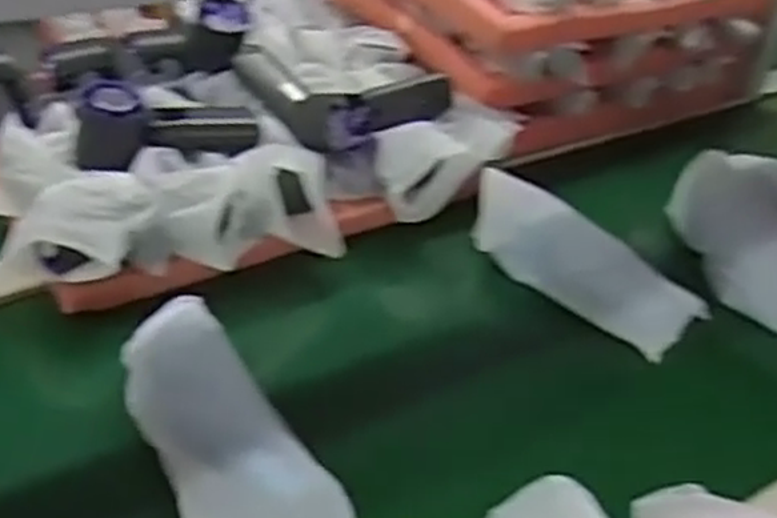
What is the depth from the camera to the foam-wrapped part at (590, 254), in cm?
80.8
